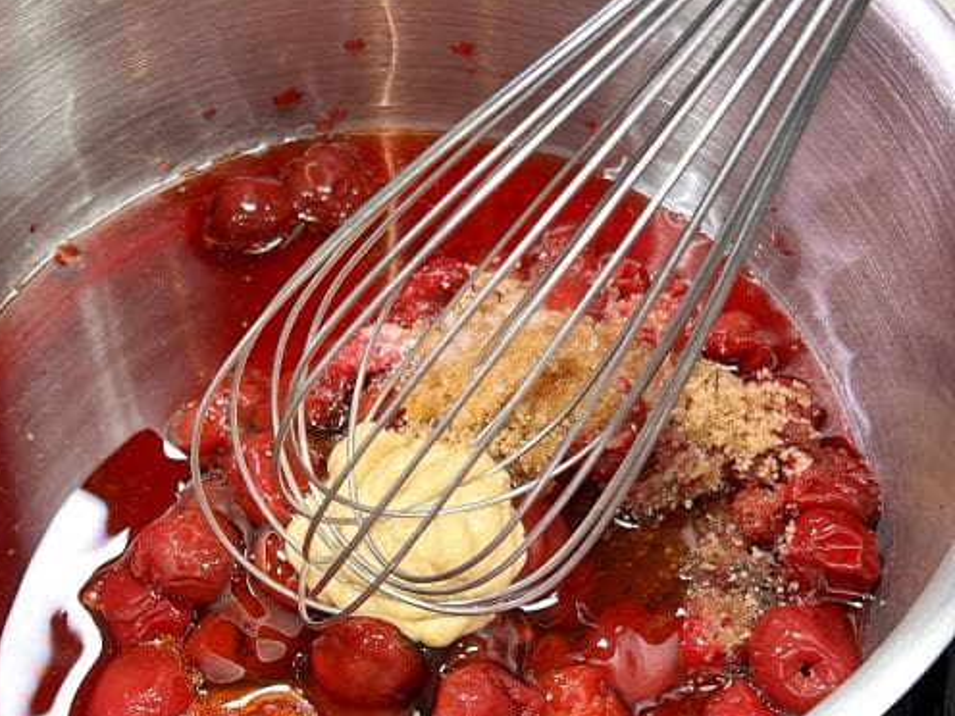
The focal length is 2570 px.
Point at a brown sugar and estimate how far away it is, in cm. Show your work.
Pixel: (559, 376)
Edge pixels: (432, 364), (811, 443)
Apparent size = sqrt((811 - 432)^2 + (443 - 364)^2) = 387 px
True size: about 7.7 cm
Distance = focal length * true size / apparent size = 2570 * 7.7 / 387 = 51.1 cm
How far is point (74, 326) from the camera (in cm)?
57.3
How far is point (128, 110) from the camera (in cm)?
57.5
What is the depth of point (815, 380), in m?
0.54
